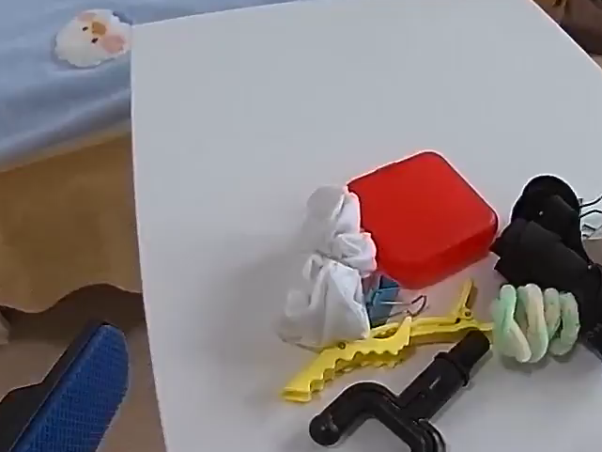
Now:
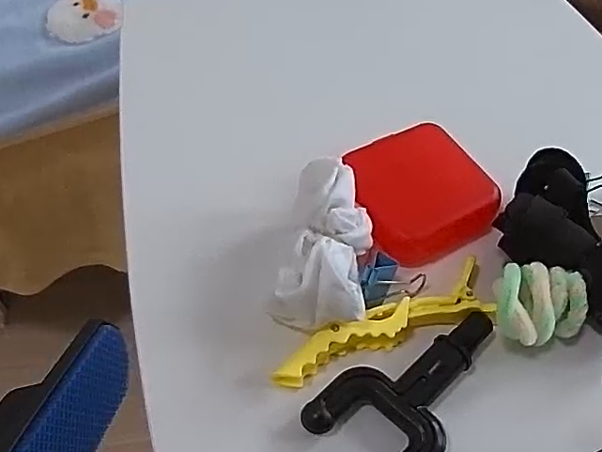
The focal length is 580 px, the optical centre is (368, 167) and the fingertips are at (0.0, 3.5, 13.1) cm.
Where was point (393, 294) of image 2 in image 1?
[395, 314]
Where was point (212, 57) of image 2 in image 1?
[221, 86]
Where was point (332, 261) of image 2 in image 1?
[339, 283]
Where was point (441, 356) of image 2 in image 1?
[441, 372]
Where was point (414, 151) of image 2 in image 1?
[416, 179]
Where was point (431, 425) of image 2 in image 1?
[432, 436]
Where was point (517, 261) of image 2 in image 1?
[513, 283]
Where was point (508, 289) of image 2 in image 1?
[504, 310]
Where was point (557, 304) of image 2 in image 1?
[550, 324]
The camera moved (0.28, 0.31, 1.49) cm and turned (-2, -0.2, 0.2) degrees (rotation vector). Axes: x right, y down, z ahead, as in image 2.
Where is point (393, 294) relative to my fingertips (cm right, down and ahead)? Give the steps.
Same point in image 1: (395, 314)
Lens distortion: small
Without the rotation = (395, 314) rotated by (2, 0.2, -0.2) degrees = (397, 293)
Disparity in x = 397 − 393 = 4 px, too small to triangulate
Depth by eye ≈ 24.5 cm
Right of the camera = (x − centre x) × depth / focal length = (393 − 368) × 24.5 / 580 = 1.1 cm
Down from the camera = (y − centre y) × depth / focal length = (294 − 167) × 24.5 / 580 = 5.4 cm
Offset = (right, down, depth) − fingertips = (1.1, 5.4, 24.5) − (0.0, 3.5, 13.1) = (1.1, 1.9, 11.4) cm
If I closed now, would that point be between the fingertips? no
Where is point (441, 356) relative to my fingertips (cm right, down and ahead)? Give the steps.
Same point in image 1: (441, 372)
Lens distortion: small
Without the rotation = (441, 372) rotated by (2, 0.2, -0.2) degrees = (443, 349)
Disparity in y = 349 − 356 = -7 px, too small to triangulate
Depth by eye ≈ 21.7 cm
Right of the camera ≈ 2.9 cm
Down from the camera ≈ 7.4 cm
Offset = (right, down, depth) − fingertips = (2.9, 7.4, 21.7) − (0.0, 3.5, 13.1) = (2.9, 3.9, 8.6) cm
If I closed now, would that point be between the fingertips? no
